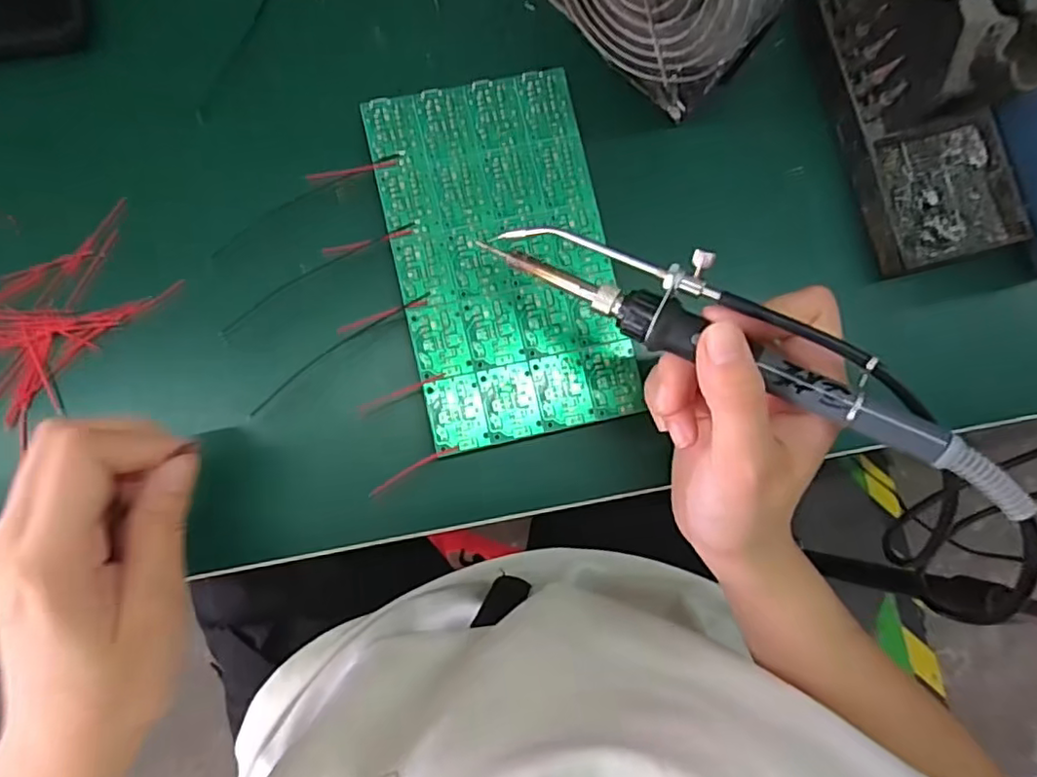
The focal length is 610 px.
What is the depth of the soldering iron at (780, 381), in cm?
22.4
